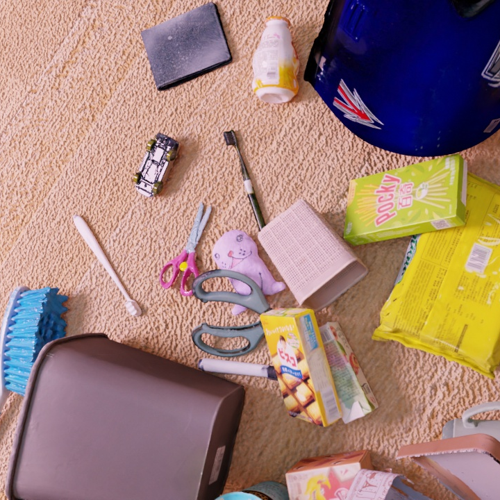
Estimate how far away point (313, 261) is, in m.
0.760
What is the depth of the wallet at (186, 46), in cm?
91.5
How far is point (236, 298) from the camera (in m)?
0.820
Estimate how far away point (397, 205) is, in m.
0.763
